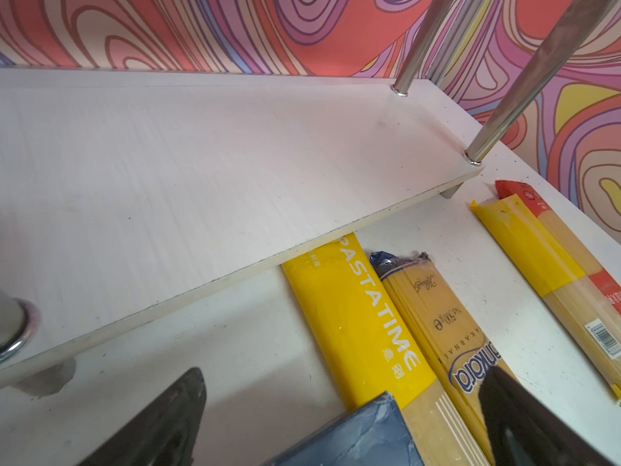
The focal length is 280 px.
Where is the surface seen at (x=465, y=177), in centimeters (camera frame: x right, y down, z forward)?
(20.7, -6.9, 34.4)

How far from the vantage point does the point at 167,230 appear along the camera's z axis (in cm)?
19.0

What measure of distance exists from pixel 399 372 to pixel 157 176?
0.225 meters

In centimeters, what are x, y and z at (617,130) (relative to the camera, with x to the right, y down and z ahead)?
(61.7, -19.2, 48.4)

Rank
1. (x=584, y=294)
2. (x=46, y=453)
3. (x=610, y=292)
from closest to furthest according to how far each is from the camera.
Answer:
1. (x=46, y=453)
2. (x=584, y=294)
3. (x=610, y=292)

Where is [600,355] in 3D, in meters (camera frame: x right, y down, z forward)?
(0.333, 0.132, 0.283)

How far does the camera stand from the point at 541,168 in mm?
610

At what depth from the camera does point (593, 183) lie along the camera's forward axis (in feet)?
1.758

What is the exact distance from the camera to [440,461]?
0.595 feet

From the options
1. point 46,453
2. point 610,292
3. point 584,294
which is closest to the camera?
point 46,453

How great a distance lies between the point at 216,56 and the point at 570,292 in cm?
60.1

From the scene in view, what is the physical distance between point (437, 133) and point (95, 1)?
456 millimetres

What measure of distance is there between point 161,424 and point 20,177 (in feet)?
0.620

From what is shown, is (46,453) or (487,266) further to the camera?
(487,266)

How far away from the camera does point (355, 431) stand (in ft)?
0.453

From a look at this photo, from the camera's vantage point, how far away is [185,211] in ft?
0.662

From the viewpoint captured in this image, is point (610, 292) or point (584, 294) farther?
point (610, 292)

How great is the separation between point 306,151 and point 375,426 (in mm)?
220

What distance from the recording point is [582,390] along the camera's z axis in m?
0.271

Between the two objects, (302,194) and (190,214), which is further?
(302,194)

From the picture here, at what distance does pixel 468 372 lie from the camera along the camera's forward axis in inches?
8.85

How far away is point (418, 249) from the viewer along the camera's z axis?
33.2 cm

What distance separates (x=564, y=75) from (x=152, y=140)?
0.773 meters
